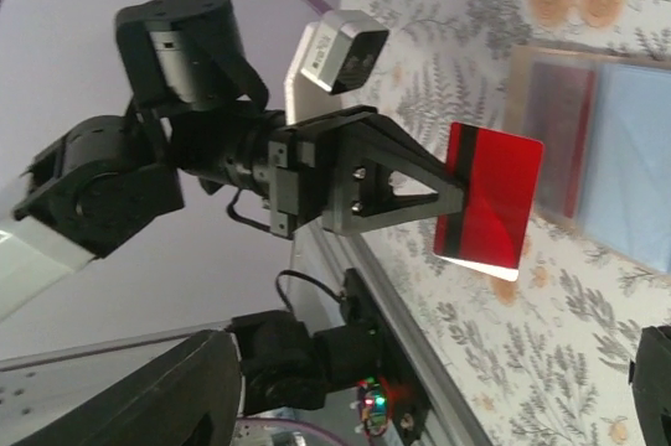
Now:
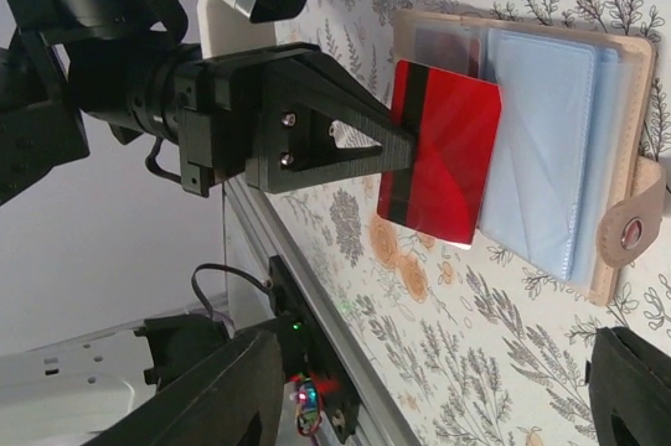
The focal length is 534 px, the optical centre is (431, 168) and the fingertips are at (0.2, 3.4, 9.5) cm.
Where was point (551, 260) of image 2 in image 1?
[652, 256]
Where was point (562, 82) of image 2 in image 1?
out of view
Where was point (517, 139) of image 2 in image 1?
[624, 154]
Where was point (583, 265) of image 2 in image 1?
out of view
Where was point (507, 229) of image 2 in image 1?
[610, 232]
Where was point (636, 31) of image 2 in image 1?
out of view
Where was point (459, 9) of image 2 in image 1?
[574, 47]
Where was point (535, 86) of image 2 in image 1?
[645, 109]
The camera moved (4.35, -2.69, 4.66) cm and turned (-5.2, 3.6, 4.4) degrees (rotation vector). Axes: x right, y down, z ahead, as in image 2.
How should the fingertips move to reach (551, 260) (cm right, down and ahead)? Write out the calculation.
Match in image 1: (652, 256)
Lens distortion: small
With the camera's turn undone = (652, 256) rotated by (5.2, -3.6, -4.4) degrees = (616, 190)
Parallax in y = 190 - 260 = -70 px
Pixels from centre = 190 - 168 = 22 px
Depth = (focal length · move down - pixels from centre · move ahead) / parallax = (534 · (-2.69) - 22 · 4.66) / (-70) = (-1436.46 - 102.52) / (-70) = -1538.98 / (-70) = 22.0 cm
Right of the camera = (x - centre x) · depth / focal length = (551 - 431) · 22.0 / 534 = 4.9 cm
Down from the camera = (y - centre y) · depth / focal length = (260 - 168) · 22.0 / 534 = 3.8 cm
From the fingertips = (right, down, depth) - fingertips = (4.9, 3.8, 22.0) - (0.2, 3.4, 9.5) = (4.7, 0.4, 12.5) cm
Between the fingers? no
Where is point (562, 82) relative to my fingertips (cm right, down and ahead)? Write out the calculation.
Match in image 1: out of view, so can't triangulate
Depth ≈ 20.3 cm
Right of the camera = (x - centre x) · depth / focal length = (562 - 431) · 20.3 / 534 = 5.0 cm
Down from the camera = (y - centre y) · depth / focal length = (82 - 168) · 20.3 / 534 = -3.3 cm
From the fingertips = (right, down, depth) - fingertips = (5.0, -3.3, 20.3) - (0.2, 3.4, 9.5) = (4.8, -6.7, 10.8) cm
Between the fingers? no
